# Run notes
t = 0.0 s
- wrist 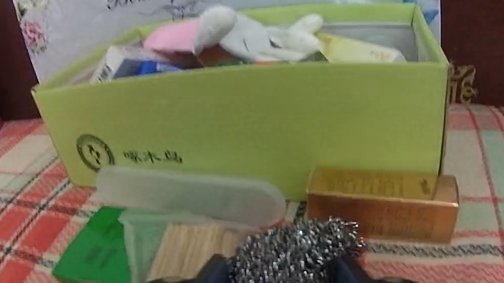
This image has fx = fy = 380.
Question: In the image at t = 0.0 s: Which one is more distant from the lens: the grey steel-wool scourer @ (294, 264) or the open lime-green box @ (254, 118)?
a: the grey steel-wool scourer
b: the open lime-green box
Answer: b

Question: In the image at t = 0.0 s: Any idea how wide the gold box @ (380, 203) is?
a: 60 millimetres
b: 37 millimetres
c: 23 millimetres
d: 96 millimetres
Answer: b

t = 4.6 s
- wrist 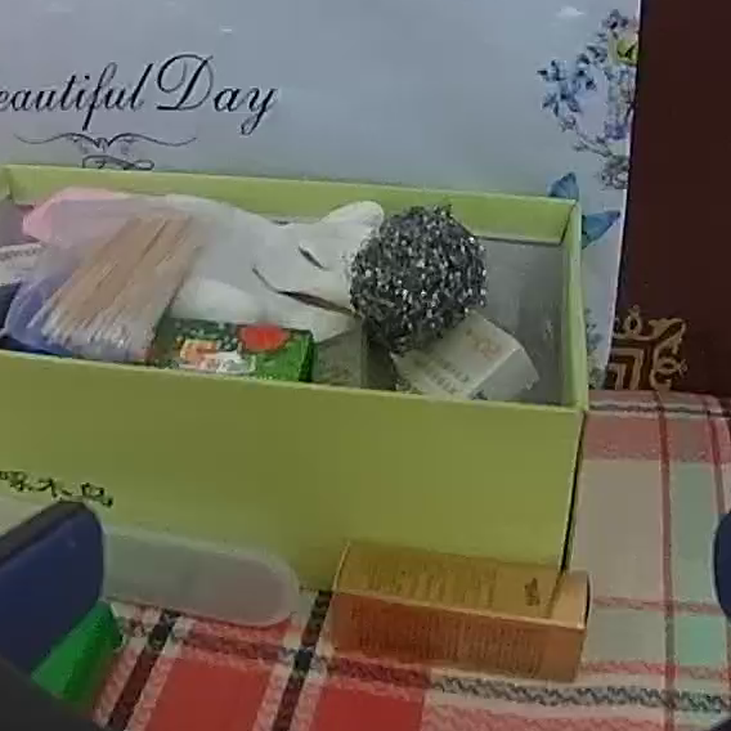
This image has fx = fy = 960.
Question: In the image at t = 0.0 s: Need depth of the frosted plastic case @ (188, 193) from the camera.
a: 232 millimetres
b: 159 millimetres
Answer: a

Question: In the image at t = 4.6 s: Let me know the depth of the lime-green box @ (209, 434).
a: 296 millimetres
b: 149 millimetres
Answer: a

